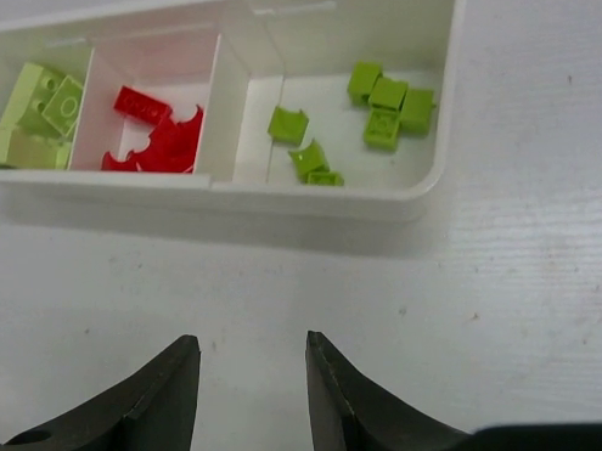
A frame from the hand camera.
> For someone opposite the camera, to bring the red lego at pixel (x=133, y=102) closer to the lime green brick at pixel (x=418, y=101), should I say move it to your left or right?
Left
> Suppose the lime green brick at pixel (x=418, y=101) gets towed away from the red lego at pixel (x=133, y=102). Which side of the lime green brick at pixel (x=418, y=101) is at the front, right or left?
Right
